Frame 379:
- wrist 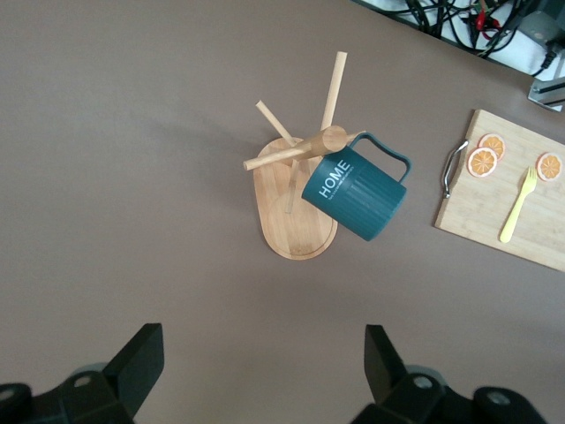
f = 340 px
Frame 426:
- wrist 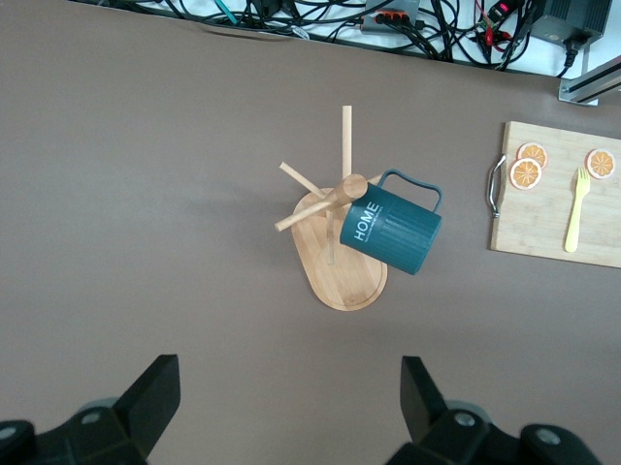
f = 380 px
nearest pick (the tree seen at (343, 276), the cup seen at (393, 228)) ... the cup
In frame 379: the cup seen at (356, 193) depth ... 36.8 centimeters
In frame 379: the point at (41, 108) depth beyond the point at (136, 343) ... 40.4 centimeters
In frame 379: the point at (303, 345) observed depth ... 65.0 centimeters
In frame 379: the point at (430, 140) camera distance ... 64.9 centimeters
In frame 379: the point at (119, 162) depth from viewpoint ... 56.2 centimeters
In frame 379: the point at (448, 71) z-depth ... 64.0 centimeters
